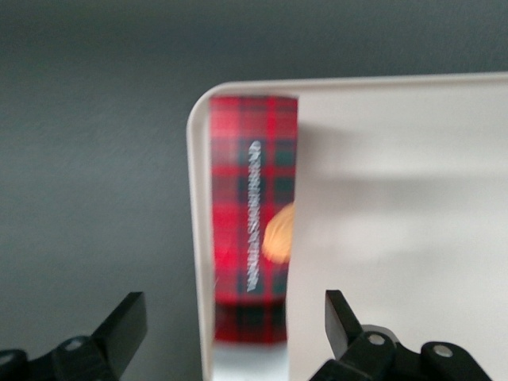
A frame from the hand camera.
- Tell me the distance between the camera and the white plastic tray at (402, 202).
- About 243 mm
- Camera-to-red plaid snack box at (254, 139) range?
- About 141 mm
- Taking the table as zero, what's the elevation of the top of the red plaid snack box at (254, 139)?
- About 106 mm
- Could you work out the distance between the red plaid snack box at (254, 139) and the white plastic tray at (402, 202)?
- About 158 mm
